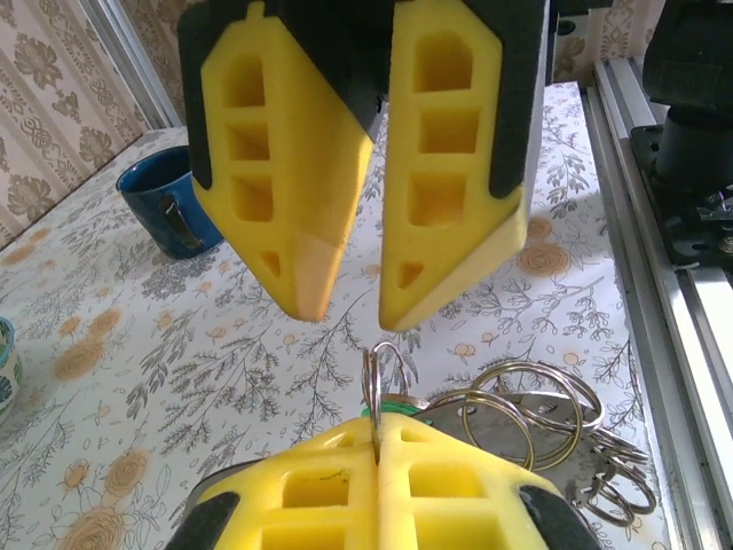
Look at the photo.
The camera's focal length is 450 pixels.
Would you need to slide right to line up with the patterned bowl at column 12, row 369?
Nope.

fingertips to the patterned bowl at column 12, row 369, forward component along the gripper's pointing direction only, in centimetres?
19.9 cm.

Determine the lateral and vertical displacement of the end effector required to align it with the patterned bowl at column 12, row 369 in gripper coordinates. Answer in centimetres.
Left by 27.4 cm, then down by 13.8 cm.

